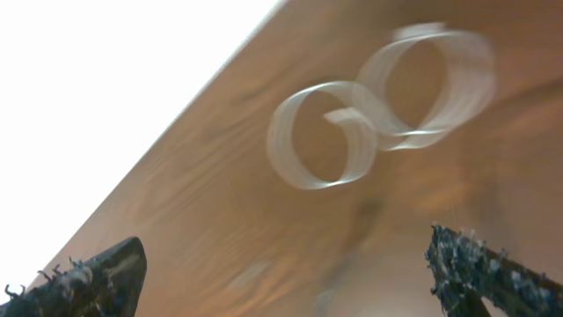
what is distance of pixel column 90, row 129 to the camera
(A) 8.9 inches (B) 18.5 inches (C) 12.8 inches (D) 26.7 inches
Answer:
B
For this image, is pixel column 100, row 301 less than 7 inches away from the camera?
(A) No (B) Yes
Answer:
B
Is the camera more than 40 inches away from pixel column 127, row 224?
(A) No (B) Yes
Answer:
A
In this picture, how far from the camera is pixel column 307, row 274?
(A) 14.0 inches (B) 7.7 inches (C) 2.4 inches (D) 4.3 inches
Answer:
A
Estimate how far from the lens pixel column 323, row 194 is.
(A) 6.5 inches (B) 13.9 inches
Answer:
B
